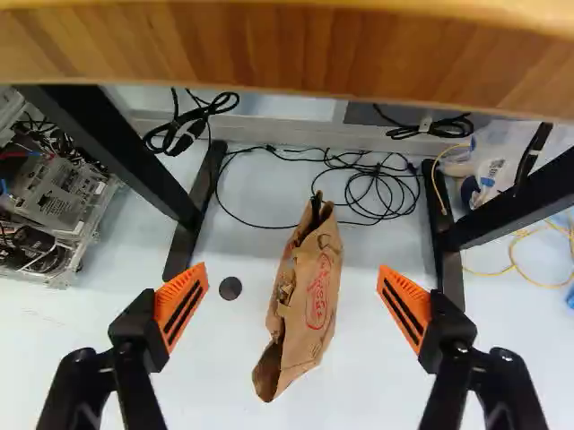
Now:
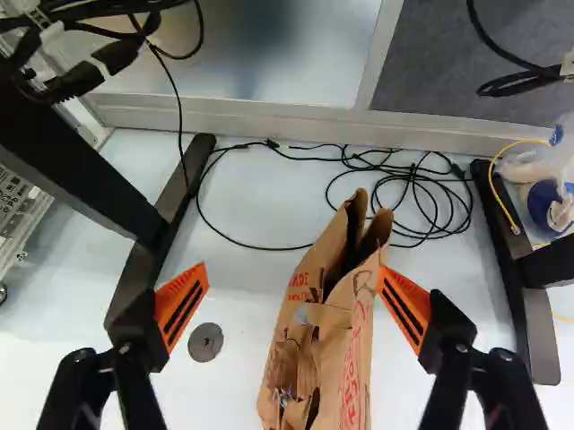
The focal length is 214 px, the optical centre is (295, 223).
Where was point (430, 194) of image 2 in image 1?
[388, 187]
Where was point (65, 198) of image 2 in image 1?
[148, 195]
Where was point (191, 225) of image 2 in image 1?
[214, 211]
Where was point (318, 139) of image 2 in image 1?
[306, 143]
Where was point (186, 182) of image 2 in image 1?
[209, 179]
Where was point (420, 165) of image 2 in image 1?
[383, 164]
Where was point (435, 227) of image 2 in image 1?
[389, 211]
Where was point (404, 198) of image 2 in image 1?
[369, 190]
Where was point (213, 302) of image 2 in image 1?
[233, 264]
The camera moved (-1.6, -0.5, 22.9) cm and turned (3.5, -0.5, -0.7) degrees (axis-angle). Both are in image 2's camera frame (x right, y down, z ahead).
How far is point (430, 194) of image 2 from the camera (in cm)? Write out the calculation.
In image 1: (388, 187)
Lens distortion: small
Without the rotation = (388, 187) rotated by (-3.5, 0.5, 0.7) degrees = (390, 201)
Shift in x = 390 - 430 = -40 px
Pixels from centre = 390 - 295 = 95 px
Depth = (focal length × move right - pixels from centre × move ahead) / shift = (214 × (-1.6) - 95 × 22.9) / (-40) = (-342.4 - 2175.5) / (-40) = -2517.9 / (-40) = 62.9 cm
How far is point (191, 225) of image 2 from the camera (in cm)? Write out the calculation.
In image 1: (214, 211)
Lens distortion: small
Without the rotation = (214, 211) rotated by (-3.5, 0.5, 0.7) degrees = (216, 223)
Shift in x = 216 - 191 = 25 px
Pixels from centre = 216 - 295 = -79 px
Depth = (focal length × move right - pixels from centre × move ahead) / shift = (214 × (-1.6) - (-79) × 22.9) / 25 = (-342.4 - (-1809.1)) / 25 = 1466.7 / 25 = 58.7 cm
